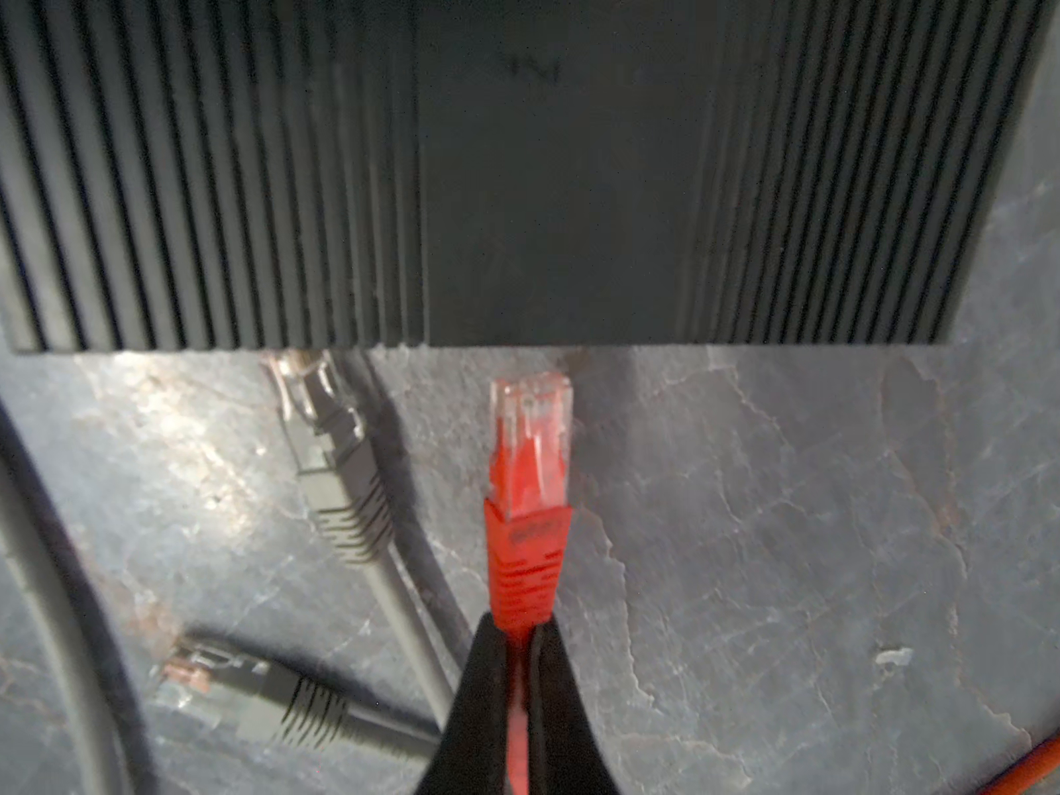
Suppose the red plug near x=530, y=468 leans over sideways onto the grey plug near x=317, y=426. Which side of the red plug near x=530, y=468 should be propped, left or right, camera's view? left
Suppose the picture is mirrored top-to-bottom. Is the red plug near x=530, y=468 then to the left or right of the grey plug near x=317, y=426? right
